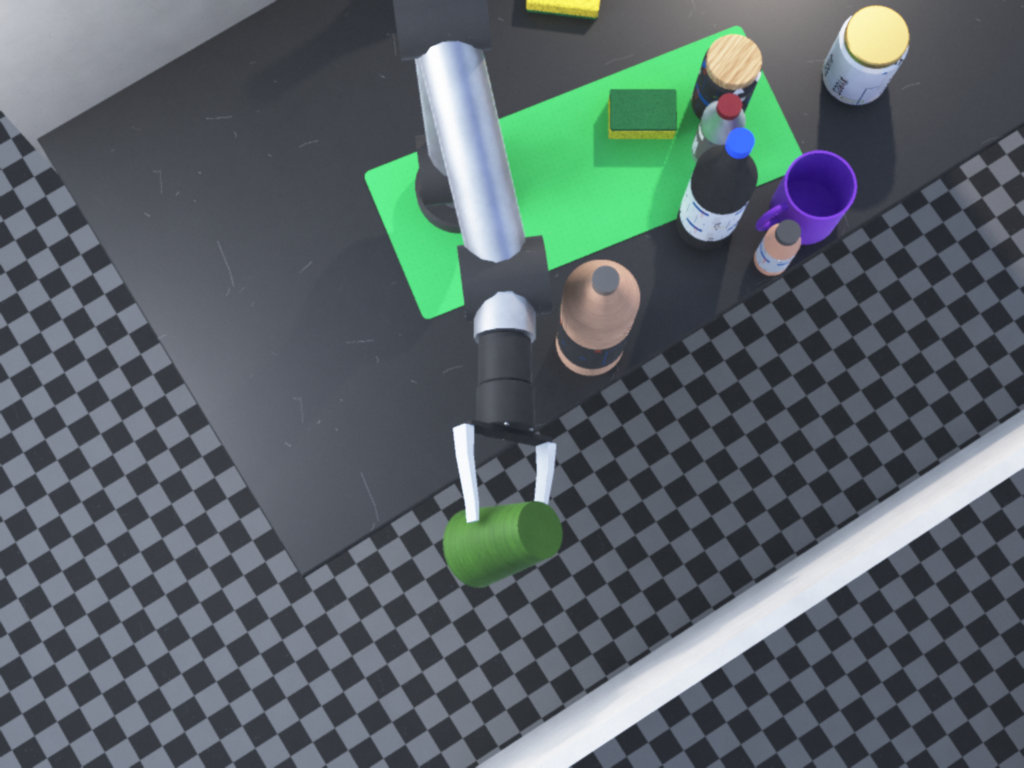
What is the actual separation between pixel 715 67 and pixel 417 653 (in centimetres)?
125.6

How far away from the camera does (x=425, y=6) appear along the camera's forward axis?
1.509 meters

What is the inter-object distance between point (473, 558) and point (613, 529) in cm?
116.0

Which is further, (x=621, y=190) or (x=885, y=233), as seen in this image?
(x=885, y=233)

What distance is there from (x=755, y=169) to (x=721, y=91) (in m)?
0.151

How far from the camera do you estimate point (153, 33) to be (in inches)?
74.42

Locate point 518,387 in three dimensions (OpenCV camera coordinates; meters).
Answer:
(0.007, 0.004, 1.575)

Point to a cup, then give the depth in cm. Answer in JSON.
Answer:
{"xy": [500, 541], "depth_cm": 150.8}

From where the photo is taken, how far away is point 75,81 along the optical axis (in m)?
1.885

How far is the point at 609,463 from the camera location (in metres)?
2.696

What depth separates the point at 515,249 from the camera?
5.274ft

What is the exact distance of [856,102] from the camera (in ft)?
6.420

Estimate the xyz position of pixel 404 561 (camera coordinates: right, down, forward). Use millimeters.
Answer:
(-194, 320, 2660)

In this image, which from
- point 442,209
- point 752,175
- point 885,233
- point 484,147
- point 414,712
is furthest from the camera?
point 885,233

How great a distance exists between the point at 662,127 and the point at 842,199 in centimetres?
25.0

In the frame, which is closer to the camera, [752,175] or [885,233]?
[752,175]

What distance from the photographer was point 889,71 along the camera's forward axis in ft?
6.122

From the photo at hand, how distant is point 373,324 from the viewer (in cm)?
191.0
